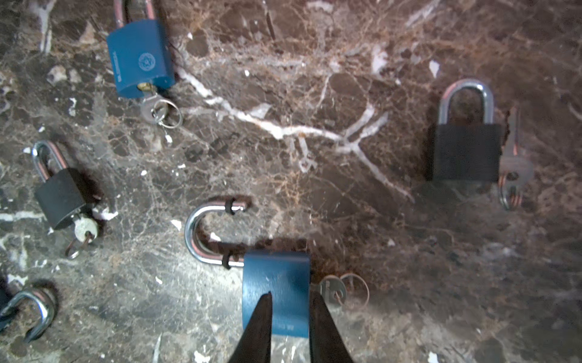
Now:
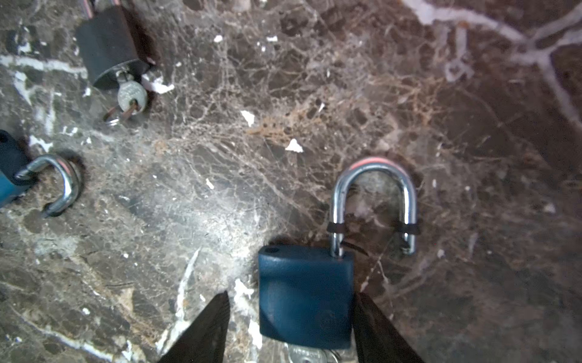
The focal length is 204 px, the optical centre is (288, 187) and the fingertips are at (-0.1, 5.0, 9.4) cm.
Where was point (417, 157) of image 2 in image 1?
[298, 227]
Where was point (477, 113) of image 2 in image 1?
[327, 189]
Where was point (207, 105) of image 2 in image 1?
[145, 221]
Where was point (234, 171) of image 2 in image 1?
[175, 266]
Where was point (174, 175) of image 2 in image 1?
[130, 280]
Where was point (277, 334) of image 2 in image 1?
out of view
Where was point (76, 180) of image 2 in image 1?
[51, 303]
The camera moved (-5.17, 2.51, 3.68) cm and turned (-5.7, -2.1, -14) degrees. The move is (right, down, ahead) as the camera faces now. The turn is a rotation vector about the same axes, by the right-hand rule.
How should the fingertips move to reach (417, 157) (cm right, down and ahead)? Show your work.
In image 1: (298, 227)
Lens distortion: small
Without the rotation = (298, 227) rotated by (5.7, 2.1, 14) degrees = (298, 209)
Shift in x = 298 − 417 = -119 px
Pixels from centre = 298 − 288 = 10 px
Depth = (focal length × move right − pixels from centre × move ahead) ÷ shift = (204 × (-5.17) − 10 × 3.68) ÷ (-119) = (-1054.68 − 36.8) ÷ (-119) = -1091.48 ÷ (-119) = 9.2 cm
Right of the camera = (x − centre x) × depth ÷ focal length = (417 − 288) × 9.2 ÷ 204 = 5.8 cm
Down from the camera = (y − centre y) × depth ÷ focal length = (157 − 187) × 9.2 ÷ 204 = -1.4 cm
From the fingertips = (right, down, depth) − fingertips = (5.8, -1.4, 9.2) − (-0.1, 5.0, 9.4) = (5.9, -6.4, -0.2) cm
If I closed now, would that point be between the fingertips? no
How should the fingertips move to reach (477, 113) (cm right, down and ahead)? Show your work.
In image 1: (327, 189)
Lens distortion: small
Without the rotation = (327, 189) rotated by (5.7, 2.1, 14) degrees = (336, 179)
Shift in x = 336 − 477 = -141 px
Pixels from centre = 336 − 288 = 48 px
Depth = (focal length × move right − pixels from centre × move ahead) ÷ shift = (204 × (-5.17) − 48 × 3.68) ÷ (-141) = (-1054.68 − 176.64) ÷ (-141) = -1231.32 ÷ (-141) = 8.7 cm
Right of the camera ≈ 8.1 cm
Down from the camera ≈ -3.0 cm
From the fingertips = (right, down, depth) − fingertips = (8.1, -3.0, 8.7) − (-0.1, 5.0, 9.4) = (8.2, -8.0, -0.7) cm
If I closed now, would that point be between the fingertips? no
